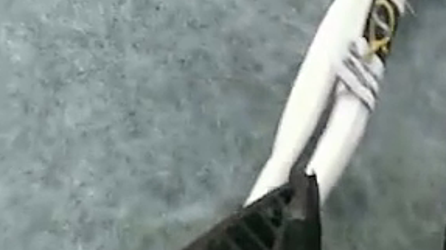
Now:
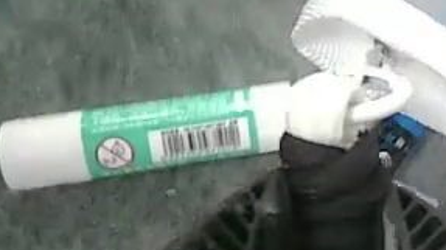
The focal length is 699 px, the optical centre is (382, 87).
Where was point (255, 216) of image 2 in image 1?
on the gripper
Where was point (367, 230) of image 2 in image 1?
moved
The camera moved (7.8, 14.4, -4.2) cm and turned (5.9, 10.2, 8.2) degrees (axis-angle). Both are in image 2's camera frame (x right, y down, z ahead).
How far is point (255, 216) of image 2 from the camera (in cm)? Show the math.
Same point in image 1: it moves with the camera, so can't triangulate
Estimated depth ≈ 11.6 cm
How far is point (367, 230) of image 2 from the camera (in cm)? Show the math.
Same point in image 1: it moved, so can't triangulate
Estimated depth ≈ 12.4 cm
